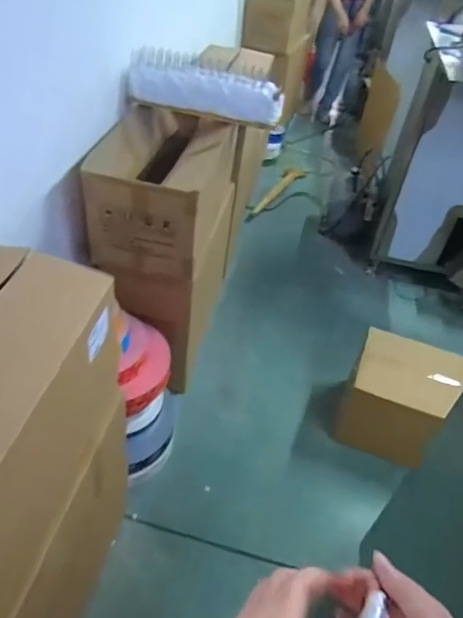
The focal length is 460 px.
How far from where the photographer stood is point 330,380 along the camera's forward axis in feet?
5.763

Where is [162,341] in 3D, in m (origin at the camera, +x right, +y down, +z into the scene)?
(-0.203, 0.095, 1.355)

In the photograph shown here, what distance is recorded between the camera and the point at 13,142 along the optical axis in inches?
48.36

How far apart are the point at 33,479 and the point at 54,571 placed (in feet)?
0.727

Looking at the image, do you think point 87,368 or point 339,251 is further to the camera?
point 339,251

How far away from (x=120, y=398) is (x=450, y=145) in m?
1.778

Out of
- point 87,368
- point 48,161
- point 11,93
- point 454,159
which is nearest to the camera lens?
point 87,368

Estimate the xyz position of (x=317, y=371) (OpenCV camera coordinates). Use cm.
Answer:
(33.2, 24.2, 179.1)

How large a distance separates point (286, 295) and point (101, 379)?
129.5 cm

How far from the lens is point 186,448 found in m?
1.522

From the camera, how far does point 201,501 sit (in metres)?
1.480

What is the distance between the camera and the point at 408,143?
1960 mm

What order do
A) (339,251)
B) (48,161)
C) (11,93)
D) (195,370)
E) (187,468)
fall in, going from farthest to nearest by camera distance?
(339,251) → (195,370) → (187,468) → (48,161) → (11,93)

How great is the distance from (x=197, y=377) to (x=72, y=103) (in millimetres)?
1024

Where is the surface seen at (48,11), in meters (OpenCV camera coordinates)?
(-0.477, -0.772, 1.204)

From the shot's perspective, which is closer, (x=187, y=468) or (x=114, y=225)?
(x=114, y=225)

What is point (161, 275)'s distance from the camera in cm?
133.6

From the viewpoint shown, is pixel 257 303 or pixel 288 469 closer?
pixel 288 469

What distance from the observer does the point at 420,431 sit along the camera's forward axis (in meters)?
1.418

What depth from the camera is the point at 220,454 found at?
154.0 centimetres

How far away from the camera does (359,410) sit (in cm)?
158.9

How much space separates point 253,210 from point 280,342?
3.528ft

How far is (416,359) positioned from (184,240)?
0.867 m
